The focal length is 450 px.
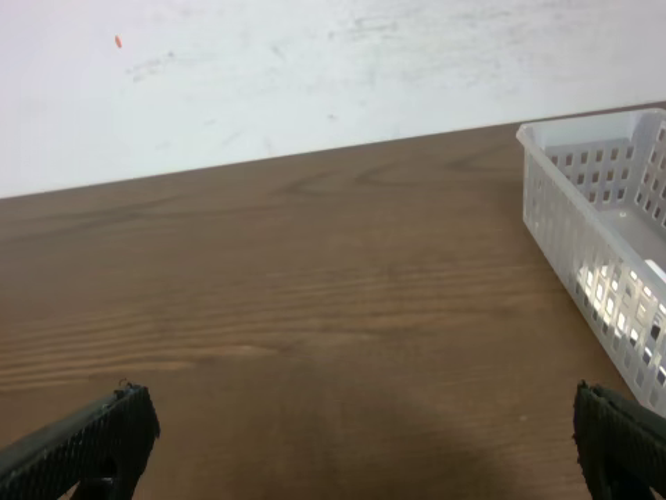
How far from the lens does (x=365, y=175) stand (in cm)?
53.9

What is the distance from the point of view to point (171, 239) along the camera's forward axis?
19.00 inches

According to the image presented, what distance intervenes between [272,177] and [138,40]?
213 millimetres

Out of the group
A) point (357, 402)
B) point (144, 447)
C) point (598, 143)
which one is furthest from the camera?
point (598, 143)

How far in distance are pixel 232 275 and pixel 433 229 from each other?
0.192 meters

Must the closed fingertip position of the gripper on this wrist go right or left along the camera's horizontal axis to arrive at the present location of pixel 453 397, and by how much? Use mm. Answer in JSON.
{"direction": "right", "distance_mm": 71}

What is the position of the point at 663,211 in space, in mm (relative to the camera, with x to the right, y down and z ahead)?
(279, -32, 361)

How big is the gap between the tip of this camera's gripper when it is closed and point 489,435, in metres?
0.194

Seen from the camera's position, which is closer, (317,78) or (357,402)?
(357,402)

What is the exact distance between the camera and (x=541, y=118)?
1.975 feet

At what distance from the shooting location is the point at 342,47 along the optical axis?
532 mm

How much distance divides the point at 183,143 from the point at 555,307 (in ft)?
1.601

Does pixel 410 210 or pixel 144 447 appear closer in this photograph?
pixel 144 447

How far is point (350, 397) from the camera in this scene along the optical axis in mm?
289

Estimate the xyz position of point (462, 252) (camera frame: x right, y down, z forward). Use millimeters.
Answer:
(115, 2, 393)

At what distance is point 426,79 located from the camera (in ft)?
1.839

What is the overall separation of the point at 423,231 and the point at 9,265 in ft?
1.417

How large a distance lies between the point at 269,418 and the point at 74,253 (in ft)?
1.065

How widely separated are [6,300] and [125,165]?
0.244 metres

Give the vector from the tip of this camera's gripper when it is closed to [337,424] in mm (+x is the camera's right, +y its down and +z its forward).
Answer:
(-1, 72, 179)

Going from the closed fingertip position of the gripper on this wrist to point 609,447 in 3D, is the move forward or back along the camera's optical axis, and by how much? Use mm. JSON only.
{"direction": "back", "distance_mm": 17}

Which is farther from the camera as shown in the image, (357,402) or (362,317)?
(362,317)

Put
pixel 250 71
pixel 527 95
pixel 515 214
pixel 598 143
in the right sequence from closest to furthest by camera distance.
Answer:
pixel 598 143 < pixel 515 214 < pixel 250 71 < pixel 527 95

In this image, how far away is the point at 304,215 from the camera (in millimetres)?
483

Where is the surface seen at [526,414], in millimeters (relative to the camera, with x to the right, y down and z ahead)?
(115, 98, 260)

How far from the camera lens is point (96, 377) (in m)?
0.336

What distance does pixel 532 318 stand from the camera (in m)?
0.319
